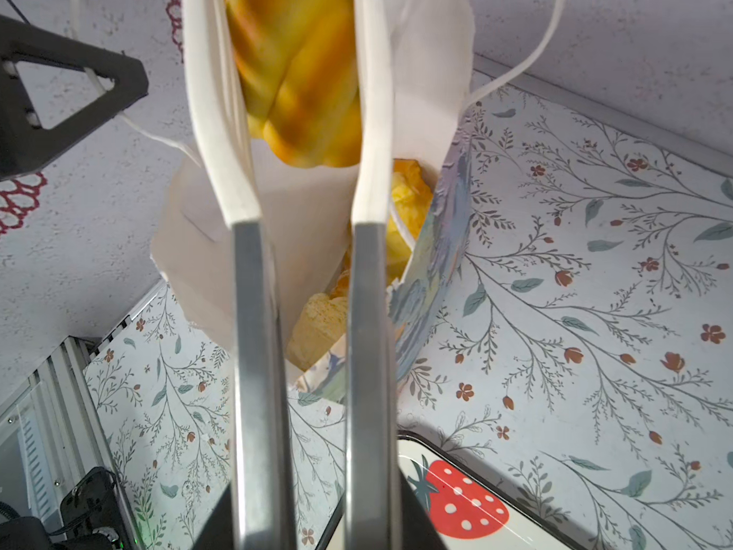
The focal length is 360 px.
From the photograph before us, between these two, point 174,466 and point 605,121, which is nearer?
point 174,466

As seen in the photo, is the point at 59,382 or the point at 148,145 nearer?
the point at 148,145

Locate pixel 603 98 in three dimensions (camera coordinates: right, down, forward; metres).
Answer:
(0.286, -0.204, 0.479)

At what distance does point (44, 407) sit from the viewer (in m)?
0.481

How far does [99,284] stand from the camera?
51.3 centimetres

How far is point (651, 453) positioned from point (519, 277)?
0.571 ft

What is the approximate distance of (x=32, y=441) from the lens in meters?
0.464

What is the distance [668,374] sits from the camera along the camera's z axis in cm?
35.0

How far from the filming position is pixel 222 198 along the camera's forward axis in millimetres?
66

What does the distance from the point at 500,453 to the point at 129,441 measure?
0.449 meters

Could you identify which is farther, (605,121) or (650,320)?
(605,121)

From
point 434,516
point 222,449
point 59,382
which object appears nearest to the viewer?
point 434,516

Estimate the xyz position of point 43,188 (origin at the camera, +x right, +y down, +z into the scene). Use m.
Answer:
(-0.399, -0.100, 0.388)

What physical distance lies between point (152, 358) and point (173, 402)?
76mm

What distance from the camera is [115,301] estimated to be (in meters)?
0.550

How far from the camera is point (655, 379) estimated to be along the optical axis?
1.150ft

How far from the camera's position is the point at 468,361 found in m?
0.387

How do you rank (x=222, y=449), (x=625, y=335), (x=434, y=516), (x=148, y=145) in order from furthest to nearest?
(x=148, y=145)
(x=222, y=449)
(x=625, y=335)
(x=434, y=516)

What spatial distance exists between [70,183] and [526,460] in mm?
590

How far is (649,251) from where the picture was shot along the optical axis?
0.391m

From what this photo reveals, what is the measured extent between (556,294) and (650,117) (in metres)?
0.239

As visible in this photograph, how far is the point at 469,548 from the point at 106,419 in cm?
47.1

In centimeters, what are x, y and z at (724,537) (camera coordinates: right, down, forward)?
(26.4, 18.4, 30.5)
